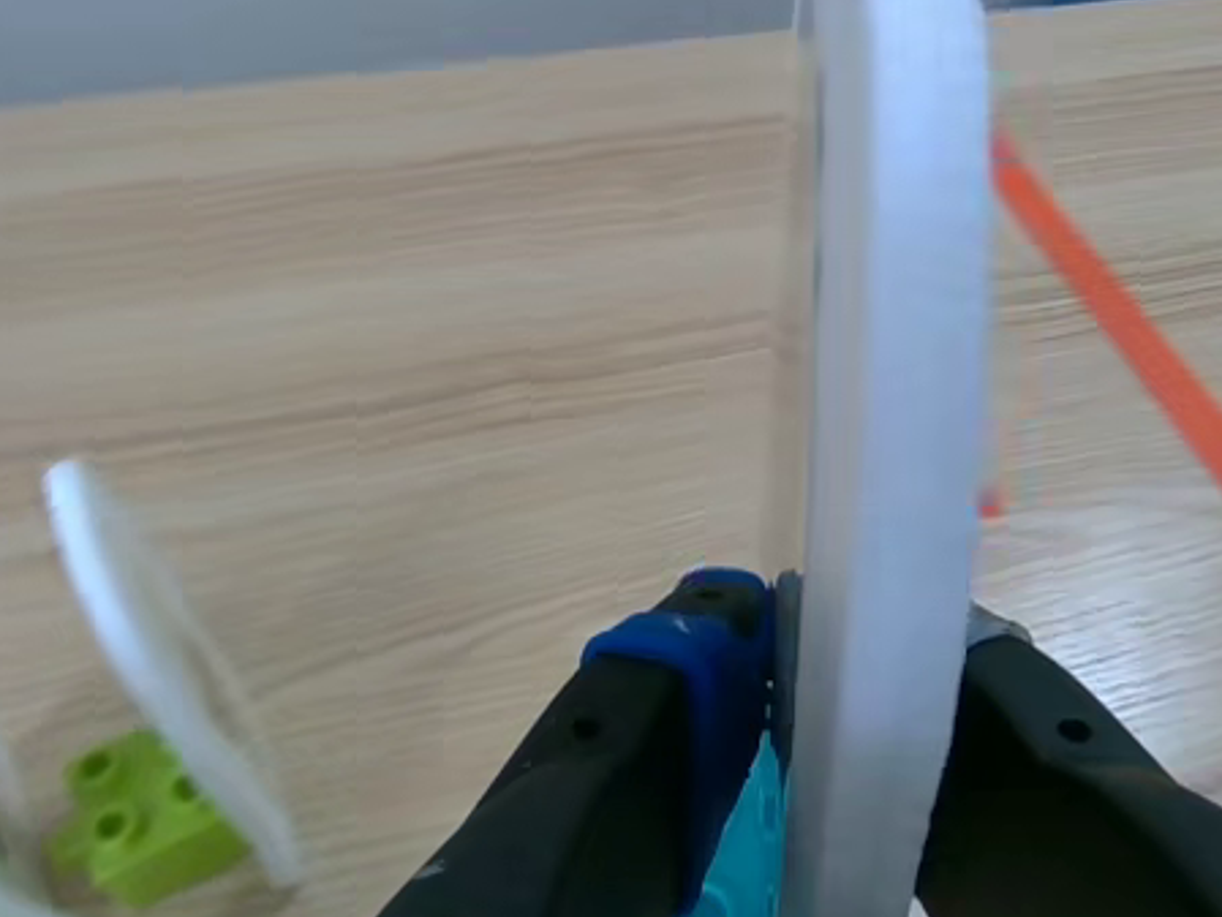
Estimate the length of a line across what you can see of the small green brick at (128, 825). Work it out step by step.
Physical size ≈ 3.5 cm
Edge pixels: (77, 760), (179, 891)
Size in the image = √((179 − 77)² + (891 − 760)²) = 166 px
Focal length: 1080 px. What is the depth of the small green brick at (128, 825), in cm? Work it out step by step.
Distance = focal length × physical size ÷ size in the image = 1080 × 3.5 ÷ 166 = 22.8 cm
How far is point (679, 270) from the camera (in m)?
0.377
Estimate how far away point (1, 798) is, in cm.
21.5
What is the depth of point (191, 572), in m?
0.288
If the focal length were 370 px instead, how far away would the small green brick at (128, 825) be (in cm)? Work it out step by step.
Distance = focal length × physical size ÷ size in the image = 370 × 3.5 ÷ 166 = 7.8 cm
